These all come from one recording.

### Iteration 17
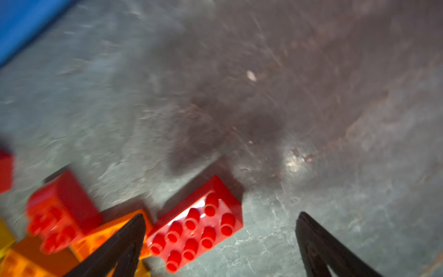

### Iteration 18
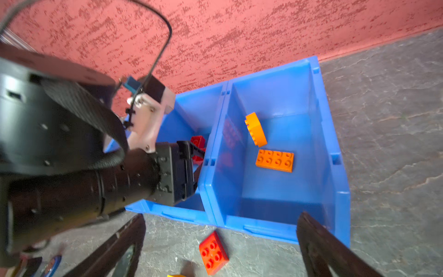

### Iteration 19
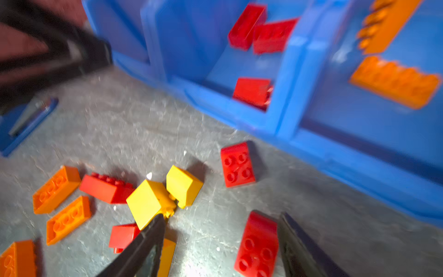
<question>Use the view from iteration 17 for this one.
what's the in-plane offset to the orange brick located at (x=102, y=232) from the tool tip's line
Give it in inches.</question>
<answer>Left: 4 in and down: 1 in.</answer>
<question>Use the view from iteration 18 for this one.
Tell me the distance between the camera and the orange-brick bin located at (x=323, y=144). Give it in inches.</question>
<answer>7 in.</answer>
